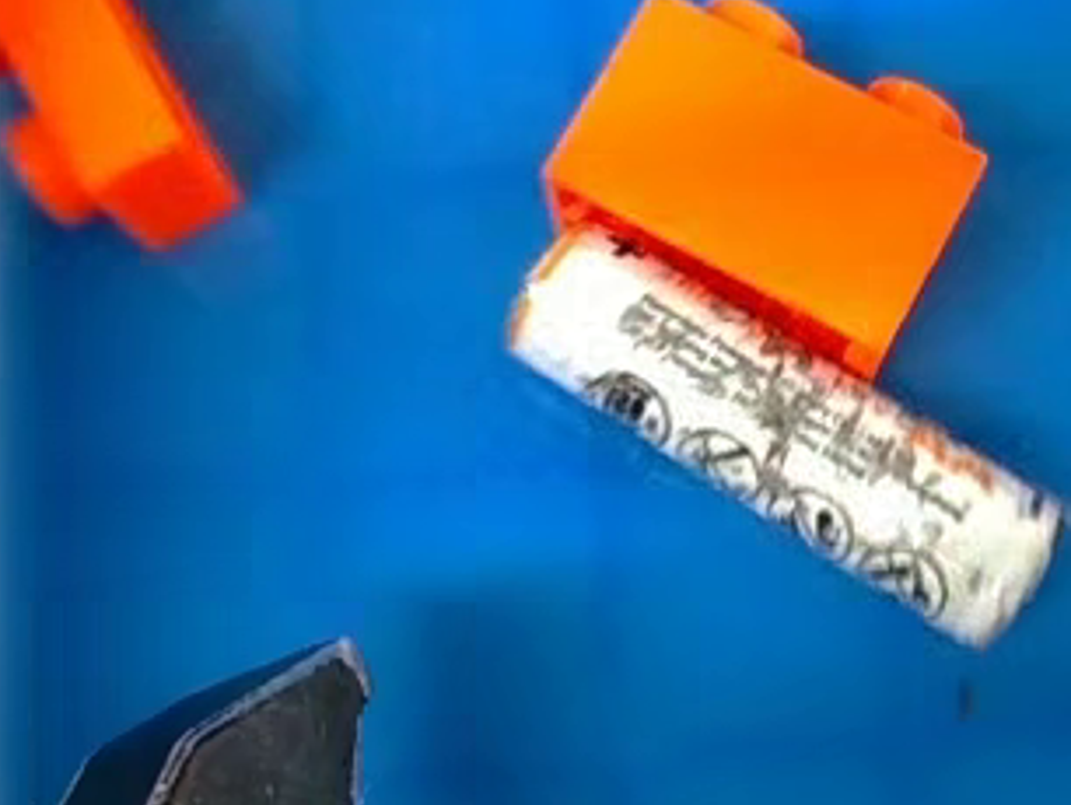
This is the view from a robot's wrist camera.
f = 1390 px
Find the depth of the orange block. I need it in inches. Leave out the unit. 4.4
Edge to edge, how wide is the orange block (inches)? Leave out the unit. 0.8
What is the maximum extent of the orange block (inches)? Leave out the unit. 1.2
